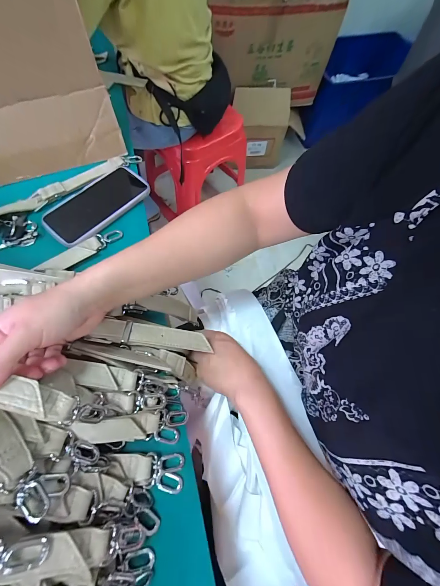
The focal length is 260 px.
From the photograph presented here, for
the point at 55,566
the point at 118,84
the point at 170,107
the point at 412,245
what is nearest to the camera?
the point at 412,245

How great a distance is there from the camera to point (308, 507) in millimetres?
270

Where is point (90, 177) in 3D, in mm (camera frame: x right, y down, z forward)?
(-229, -205, 428)

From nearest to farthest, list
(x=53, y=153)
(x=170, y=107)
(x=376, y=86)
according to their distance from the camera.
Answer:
1. (x=53, y=153)
2. (x=170, y=107)
3. (x=376, y=86)

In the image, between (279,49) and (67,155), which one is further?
(279,49)

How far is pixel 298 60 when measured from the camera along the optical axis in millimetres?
1100

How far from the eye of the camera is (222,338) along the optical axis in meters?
0.37

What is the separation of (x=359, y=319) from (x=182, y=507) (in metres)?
0.27

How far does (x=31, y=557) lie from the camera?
0.19 metres

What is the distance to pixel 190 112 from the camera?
0.74 m

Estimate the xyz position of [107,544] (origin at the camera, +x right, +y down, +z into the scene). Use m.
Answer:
(-0.094, 0.208, 0.224)

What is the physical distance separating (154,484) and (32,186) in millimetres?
502

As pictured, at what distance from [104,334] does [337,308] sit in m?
0.25

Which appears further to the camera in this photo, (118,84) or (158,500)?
(118,84)

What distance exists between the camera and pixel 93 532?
0.22 metres

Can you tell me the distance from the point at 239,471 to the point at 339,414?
24.9 centimetres

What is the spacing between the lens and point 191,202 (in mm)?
1019

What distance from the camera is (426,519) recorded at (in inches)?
7.28

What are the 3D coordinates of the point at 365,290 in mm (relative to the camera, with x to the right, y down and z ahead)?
(116, -3, 211)

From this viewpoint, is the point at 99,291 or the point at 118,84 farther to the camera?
the point at 118,84

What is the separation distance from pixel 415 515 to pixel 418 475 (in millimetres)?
31

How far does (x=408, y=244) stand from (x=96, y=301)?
0.851ft

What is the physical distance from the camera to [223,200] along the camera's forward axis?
291 mm
